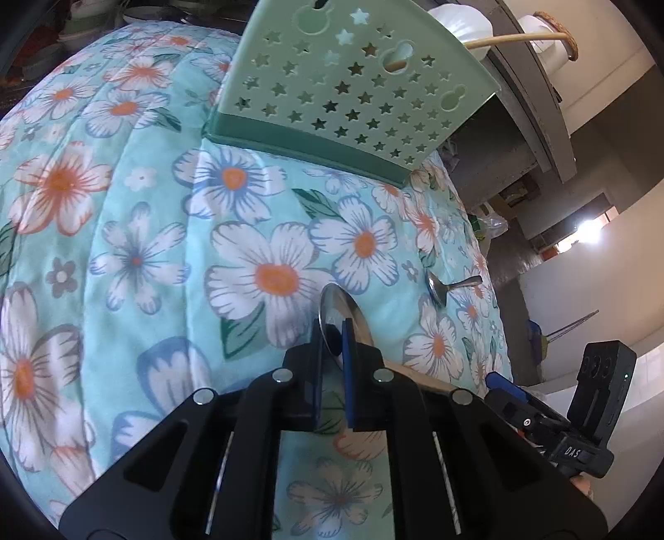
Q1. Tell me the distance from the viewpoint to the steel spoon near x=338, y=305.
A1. I'd estimate 11.9cm.

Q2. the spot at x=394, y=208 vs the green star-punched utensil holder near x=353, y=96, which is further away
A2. The spot at x=394, y=208, I'd say.

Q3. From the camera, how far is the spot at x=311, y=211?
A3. Estimated at 14.7cm.

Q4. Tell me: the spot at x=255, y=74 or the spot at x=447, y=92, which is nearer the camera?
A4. The spot at x=255, y=74.

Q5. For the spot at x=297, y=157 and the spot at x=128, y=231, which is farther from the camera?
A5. That's the spot at x=297, y=157.

